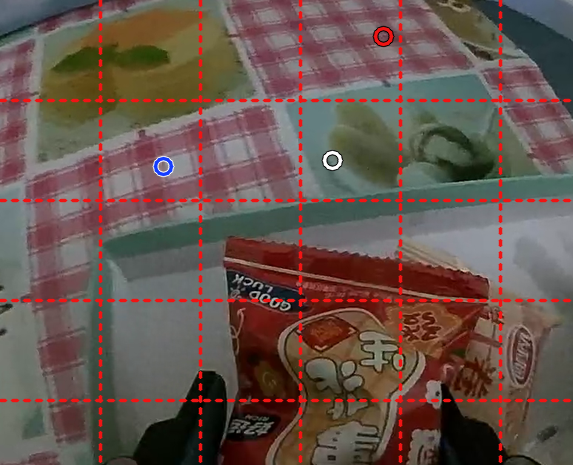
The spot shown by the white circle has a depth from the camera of 0.197 m.
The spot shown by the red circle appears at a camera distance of 0.242 m.
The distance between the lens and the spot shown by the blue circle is 0.192 m.
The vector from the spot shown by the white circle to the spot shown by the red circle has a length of 0.101 m.
